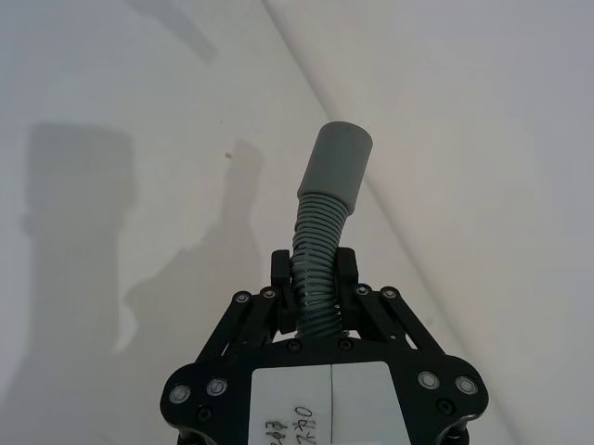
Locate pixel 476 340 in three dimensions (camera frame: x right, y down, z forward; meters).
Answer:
(0.172, 0.115, 0.351)

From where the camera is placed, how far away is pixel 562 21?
0.244 m

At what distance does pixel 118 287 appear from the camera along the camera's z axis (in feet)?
0.586

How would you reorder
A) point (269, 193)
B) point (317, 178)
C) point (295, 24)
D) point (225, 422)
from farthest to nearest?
point (295, 24) → point (269, 193) → point (317, 178) → point (225, 422)

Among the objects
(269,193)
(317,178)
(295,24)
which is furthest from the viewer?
(295,24)

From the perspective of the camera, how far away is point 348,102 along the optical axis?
329mm

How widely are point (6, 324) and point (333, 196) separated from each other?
149mm

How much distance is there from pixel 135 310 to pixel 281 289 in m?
0.080

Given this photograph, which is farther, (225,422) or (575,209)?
(575,209)

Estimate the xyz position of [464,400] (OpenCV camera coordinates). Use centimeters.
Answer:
(4.6, 4.9, 10.0)

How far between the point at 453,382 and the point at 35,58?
0.242m

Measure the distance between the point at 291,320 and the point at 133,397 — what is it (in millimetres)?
88

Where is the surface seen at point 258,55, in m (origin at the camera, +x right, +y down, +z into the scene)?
(-0.032, -0.131, 0.284)

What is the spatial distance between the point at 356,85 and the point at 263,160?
149 mm

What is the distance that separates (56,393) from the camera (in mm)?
154

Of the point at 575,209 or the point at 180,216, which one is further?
the point at 575,209

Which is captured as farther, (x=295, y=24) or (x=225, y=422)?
(x=295, y=24)

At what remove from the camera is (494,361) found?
349mm

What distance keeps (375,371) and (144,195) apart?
0.153 m

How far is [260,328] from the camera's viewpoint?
0.441 feet

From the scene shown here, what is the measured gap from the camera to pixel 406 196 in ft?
1.126

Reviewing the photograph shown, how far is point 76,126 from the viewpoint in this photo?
19.1cm

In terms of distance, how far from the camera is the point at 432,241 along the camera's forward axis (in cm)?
34.7
